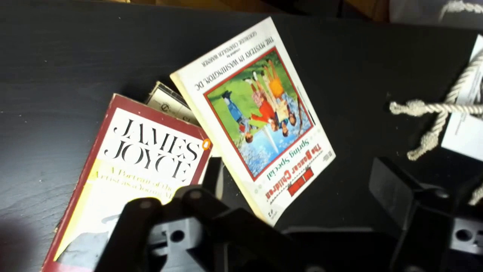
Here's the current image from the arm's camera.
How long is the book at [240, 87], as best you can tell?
19.4 cm.
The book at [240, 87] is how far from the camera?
Maybe 28.3 cm.
